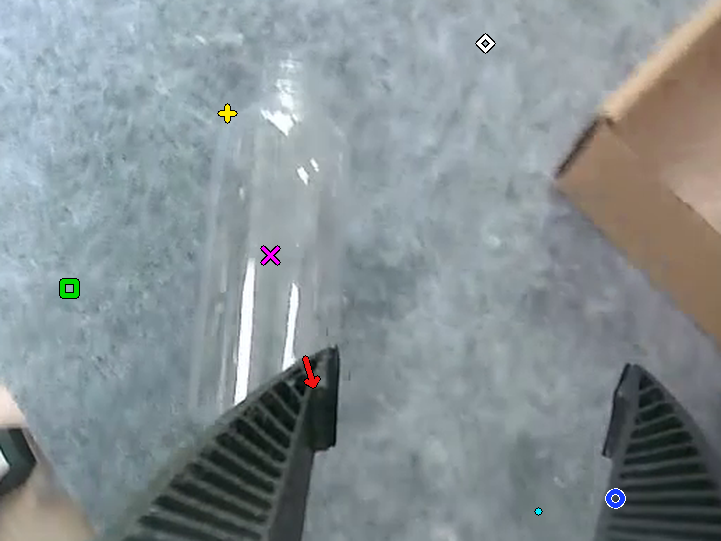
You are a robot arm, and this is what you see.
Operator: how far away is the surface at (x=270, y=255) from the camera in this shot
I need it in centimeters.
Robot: 23.0 cm
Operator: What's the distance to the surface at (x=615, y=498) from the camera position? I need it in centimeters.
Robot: 9.0 cm
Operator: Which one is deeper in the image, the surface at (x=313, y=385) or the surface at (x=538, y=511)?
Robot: the surface at (x=538, y=511)
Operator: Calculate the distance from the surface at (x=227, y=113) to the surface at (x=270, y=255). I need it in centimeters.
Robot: 5.9 cm
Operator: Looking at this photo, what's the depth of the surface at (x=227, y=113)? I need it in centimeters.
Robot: 24.4 cm
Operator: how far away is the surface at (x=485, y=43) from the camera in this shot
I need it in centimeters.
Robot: 24.6 cm
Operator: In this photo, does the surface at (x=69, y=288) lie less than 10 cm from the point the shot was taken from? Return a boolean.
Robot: false
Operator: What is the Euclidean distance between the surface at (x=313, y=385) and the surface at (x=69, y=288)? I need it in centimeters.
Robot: 14.4 cm
